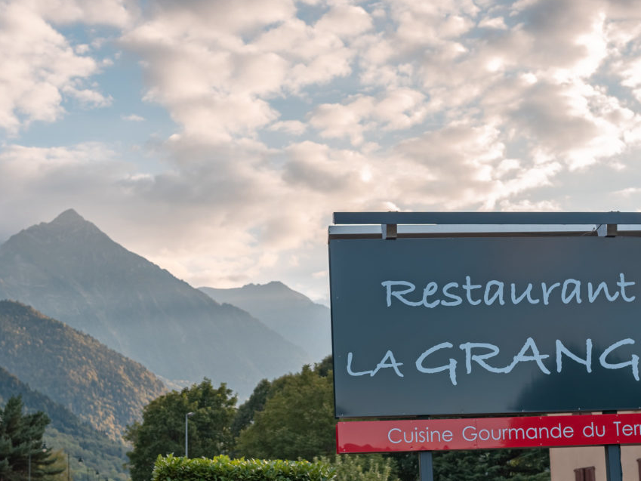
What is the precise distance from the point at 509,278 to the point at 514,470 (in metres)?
42.3

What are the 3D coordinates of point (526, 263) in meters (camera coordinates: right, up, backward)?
(3.46, -0.39, -13.40)

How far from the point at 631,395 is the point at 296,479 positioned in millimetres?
5679

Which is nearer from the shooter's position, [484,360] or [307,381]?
[484,360]

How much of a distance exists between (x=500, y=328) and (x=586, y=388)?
1.69 m

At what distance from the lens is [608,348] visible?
13195 mm

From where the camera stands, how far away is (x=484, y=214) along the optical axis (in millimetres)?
13382

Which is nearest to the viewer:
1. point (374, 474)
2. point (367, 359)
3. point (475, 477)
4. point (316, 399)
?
point (367, 359)

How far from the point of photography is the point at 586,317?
13.3 meters

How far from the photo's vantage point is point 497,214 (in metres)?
13.4

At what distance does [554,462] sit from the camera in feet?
117

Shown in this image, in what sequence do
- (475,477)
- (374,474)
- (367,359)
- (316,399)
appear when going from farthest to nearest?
(316,399)
(475,477)
(374,474)
(367,359)

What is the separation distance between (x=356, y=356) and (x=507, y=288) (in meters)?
2.79

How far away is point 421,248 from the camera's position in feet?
43.4

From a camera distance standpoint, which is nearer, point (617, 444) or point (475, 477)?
point (617, 444)

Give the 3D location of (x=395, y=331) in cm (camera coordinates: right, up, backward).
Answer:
(121, -147, -1288)

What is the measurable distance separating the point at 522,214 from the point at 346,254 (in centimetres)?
310

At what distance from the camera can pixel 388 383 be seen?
12.7 metres

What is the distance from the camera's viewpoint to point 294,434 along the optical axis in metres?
68.7

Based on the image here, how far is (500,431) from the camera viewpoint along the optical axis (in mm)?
12688

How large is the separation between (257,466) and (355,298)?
127 inches

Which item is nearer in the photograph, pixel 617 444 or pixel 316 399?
pixel 617 444

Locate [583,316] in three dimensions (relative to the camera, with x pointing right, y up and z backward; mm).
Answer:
(4383, -1256, -13252)
